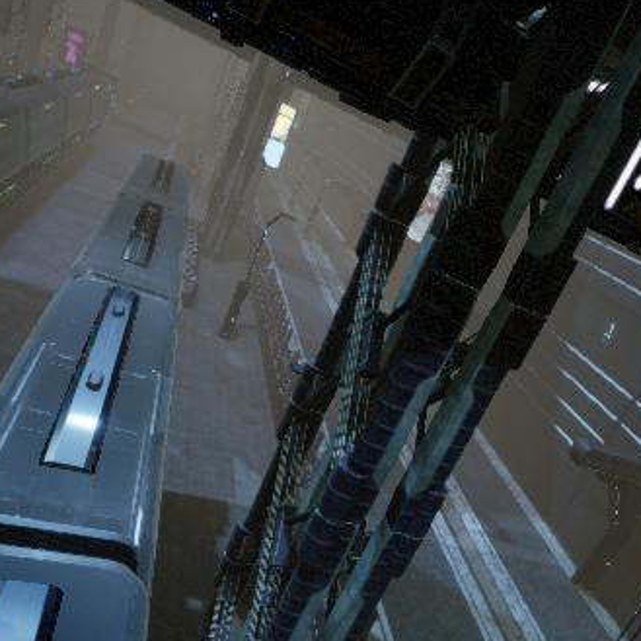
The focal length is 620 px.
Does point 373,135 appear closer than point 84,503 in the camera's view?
No

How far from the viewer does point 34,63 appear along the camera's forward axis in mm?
50538

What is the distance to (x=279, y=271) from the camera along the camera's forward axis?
132 ft

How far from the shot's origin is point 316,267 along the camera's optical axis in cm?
4527

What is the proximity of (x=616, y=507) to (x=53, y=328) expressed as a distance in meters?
16.2

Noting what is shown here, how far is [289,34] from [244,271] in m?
32.1

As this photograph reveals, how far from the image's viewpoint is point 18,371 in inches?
408

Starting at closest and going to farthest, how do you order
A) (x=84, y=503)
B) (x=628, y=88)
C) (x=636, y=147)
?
(x=628, y=88), (x=636, y=147), (x=84, y=503)

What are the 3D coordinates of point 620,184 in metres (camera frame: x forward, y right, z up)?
(6.13, 3.06, 1.38)

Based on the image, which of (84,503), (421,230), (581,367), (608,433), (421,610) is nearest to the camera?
(84,503)

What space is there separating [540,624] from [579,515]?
5.78 m

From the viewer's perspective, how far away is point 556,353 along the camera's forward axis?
24917mm

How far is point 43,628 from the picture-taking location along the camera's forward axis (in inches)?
216

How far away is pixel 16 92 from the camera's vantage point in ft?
112

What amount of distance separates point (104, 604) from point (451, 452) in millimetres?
4160

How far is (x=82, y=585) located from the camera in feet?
22.4

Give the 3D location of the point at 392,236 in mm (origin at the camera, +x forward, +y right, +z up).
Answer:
(8486, 1020, 1087)

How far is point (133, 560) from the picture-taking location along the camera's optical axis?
7348mm

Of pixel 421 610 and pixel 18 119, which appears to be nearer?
pixel 421 610

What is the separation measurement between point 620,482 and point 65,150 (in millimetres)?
36049

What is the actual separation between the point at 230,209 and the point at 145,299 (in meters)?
21.8

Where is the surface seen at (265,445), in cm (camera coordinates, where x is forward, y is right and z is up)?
(2006, -162, -405)

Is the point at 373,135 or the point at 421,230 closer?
the point at 421,230
